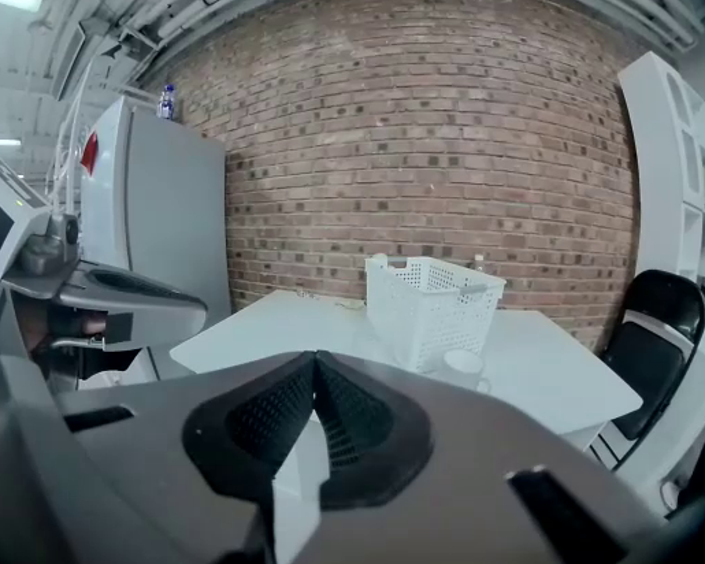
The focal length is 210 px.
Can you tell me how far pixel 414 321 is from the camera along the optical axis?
0.42m

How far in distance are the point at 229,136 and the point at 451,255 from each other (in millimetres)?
1238

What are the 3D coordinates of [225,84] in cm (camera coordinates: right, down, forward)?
(-70.1, -112.4, 71.6)

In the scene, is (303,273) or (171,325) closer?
(171,325)

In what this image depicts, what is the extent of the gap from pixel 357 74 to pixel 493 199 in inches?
30.25

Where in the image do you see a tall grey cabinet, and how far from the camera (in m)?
(155, 221), 0.519 m

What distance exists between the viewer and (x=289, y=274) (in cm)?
95.8

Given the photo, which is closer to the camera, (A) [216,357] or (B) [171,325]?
(B) [171,325]

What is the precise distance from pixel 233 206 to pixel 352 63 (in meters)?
0.91

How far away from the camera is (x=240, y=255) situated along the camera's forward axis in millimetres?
990

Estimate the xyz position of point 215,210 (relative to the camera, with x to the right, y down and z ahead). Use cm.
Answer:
(-64.5, -33.0, 80.6)

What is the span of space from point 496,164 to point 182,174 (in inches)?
49.23

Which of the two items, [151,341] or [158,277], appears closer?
[151,341]

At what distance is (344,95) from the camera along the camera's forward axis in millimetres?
671

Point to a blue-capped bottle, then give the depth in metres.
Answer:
(166,104), 0.442 metres

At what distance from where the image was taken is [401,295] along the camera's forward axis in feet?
1.52

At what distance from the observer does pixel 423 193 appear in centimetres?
74.7

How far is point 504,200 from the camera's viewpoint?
68.9 centimetres

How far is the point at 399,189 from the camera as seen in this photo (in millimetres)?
759
